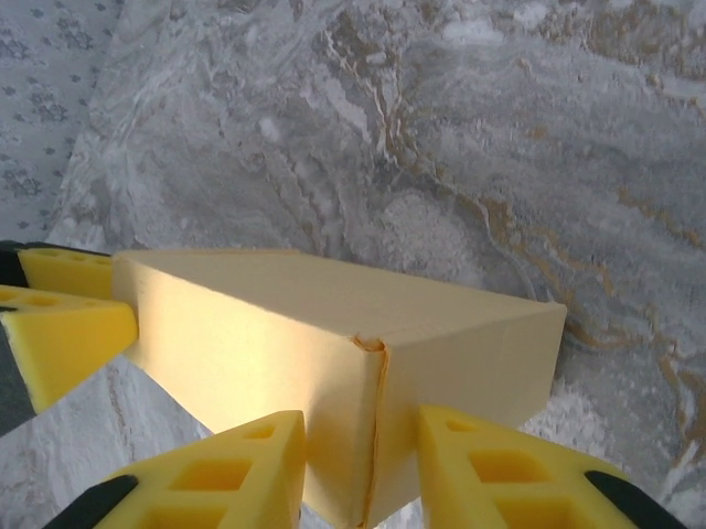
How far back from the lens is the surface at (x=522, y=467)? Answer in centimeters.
7.1

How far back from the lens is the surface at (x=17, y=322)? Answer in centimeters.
13.0

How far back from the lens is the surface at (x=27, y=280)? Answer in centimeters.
19.3

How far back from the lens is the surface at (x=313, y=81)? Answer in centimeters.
30.1

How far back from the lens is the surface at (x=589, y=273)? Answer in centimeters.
16.8

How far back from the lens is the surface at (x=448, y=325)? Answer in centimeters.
10.5

